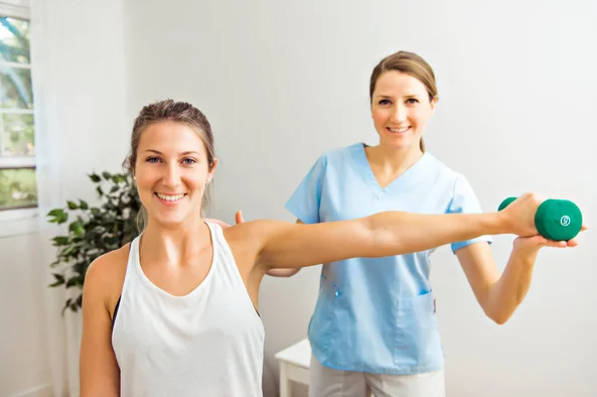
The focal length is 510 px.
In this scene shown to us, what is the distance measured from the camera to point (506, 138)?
198 cm

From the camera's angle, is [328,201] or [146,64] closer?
[328,201]

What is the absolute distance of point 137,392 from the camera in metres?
1.13

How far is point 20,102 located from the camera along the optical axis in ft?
9.52

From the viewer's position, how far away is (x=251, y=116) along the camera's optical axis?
280cm

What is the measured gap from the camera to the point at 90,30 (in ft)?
10.4

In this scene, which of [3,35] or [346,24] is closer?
[346,24]

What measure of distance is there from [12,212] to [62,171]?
348mm

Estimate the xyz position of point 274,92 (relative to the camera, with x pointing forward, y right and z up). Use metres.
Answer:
(2.68, -0.13, 0.56)

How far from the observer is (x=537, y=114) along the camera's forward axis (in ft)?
6.27

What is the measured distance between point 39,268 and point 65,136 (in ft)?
2.57

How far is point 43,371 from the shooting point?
3.10m

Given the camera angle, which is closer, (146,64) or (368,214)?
(368,214)

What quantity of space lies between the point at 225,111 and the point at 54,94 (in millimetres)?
974

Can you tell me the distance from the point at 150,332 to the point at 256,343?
24 centimetres

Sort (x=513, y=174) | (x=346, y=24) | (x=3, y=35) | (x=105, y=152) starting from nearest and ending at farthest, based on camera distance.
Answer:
(x=513, y=174) → (x=346, y=24) → (x=3, y=35) → (x=105, y=152)

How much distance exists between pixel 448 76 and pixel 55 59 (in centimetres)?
219

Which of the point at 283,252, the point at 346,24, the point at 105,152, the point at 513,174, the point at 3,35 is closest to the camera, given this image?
the point at 283,252

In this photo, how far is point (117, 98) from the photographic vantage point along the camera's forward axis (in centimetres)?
339

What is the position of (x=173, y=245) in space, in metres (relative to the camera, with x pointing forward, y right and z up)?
(1.24, -0.30, -0.11)

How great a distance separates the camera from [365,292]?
1423 mm

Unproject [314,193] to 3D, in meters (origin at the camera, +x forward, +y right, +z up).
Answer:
(1.54, 0.05, 0.01)

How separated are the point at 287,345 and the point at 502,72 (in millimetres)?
1758
